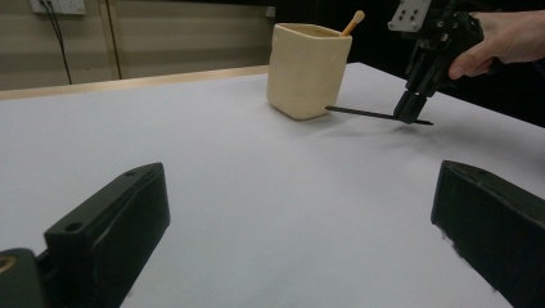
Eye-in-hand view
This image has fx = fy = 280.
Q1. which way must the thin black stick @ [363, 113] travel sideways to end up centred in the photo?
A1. Left.

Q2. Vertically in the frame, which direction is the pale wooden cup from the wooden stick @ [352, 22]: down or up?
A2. Down.

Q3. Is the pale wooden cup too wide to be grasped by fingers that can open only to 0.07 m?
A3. Yes.

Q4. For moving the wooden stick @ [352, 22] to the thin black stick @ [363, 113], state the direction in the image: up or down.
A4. Down.

